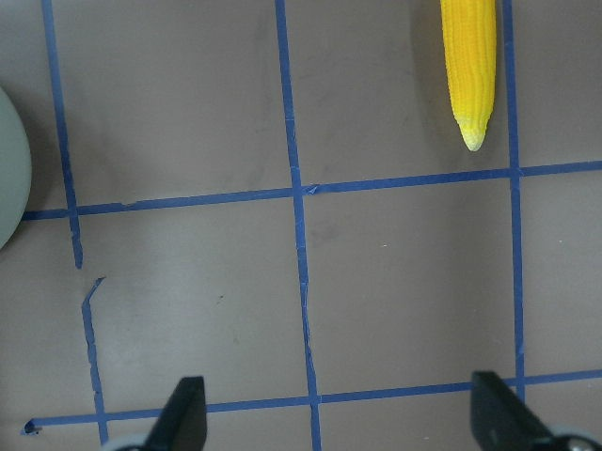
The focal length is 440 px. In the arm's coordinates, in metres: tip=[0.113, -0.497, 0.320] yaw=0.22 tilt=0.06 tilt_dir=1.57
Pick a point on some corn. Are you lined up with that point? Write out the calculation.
Corn: pixel (468, 19)
Spot straight below the gripper: (312, 266)
Offset right in the image: about 0.151 m
Offset up in the image: about 0.241 m
Image right, in the arm's axes = (cos(yaw), sin(yaw)) = (cos(0.22), sin(0.22)) = (0.976, 0.218)
Image up, in the arm's axes = (-sin(yaw), cos(yaw)) = (-0.218, 0.976)
Move = offset right * image right + offset up * image up = 0.151 * (0.976, 0.218) + 0.241 * (-0.218, 0.976) = (0.095, 0.268) m
New position = tip + move = (0.113, -0.497) + (0.095, 0.268) = (0.208, -0.229) m
Length of the move = sqrt(0.095^2 + 0.268^2) = 0.284 m
Lined up (within 0.02 m)? 0.284 >= 0.02, so no
